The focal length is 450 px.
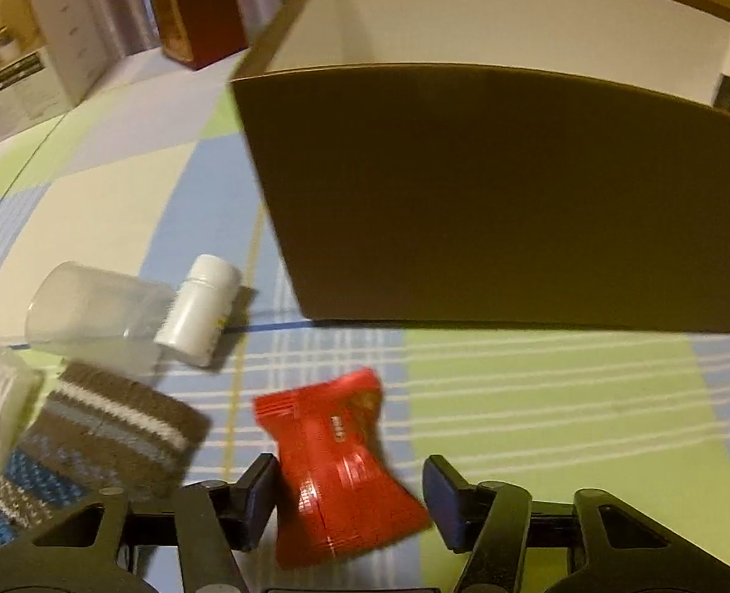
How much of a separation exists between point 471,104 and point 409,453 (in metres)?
0.13

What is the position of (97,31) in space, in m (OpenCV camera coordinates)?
(-0.342, -0.365, 0.450)

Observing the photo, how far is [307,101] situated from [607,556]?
12.6 cm

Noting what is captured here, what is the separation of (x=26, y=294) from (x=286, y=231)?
0.22m

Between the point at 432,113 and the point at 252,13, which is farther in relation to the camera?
the point at 252,13

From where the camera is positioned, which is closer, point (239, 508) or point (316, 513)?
point (239, 508)

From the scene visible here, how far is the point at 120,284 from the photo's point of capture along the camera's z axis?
20.2 centimetres

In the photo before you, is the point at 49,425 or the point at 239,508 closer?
the point at 239,508

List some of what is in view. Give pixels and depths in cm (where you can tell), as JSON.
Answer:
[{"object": "brown open box", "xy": [534, 196], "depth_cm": 13.9}, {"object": "checked tabletop", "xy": [534, 397], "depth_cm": 18.0}, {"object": "striped knitted pouch", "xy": [109, 439], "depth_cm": 16.2}, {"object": "clear plastic cup", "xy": [97, 312]}, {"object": "small white bottle", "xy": [197, 315], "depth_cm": 19.1}, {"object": "red snack packet", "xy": [340, 470], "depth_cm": 13.5}]

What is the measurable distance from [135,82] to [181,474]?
45.3 cm

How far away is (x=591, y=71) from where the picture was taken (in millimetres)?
315

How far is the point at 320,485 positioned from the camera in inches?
5.19

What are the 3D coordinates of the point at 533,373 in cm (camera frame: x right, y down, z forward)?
(7.3, 3.2, 18.6)

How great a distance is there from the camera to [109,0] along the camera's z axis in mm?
438

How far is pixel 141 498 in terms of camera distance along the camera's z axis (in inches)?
5.83

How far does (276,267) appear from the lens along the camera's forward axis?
0.23 metres

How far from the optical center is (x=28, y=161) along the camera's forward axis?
0.36m

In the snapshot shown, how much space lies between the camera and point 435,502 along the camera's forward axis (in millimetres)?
114
